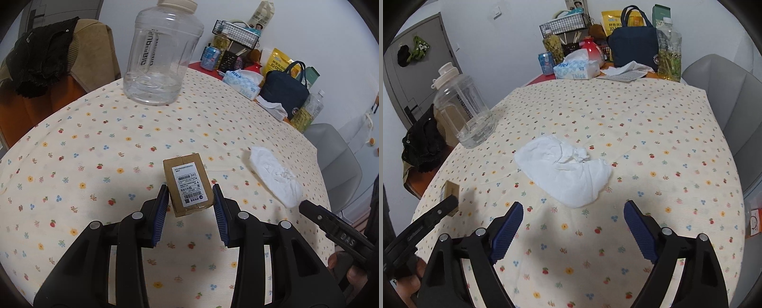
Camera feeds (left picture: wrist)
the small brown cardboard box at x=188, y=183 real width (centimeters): 3.2
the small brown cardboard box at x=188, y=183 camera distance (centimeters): 10.9
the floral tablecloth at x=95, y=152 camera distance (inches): 6.0
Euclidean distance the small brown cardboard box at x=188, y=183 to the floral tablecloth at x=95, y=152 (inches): 4.9
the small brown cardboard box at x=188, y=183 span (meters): 0.046
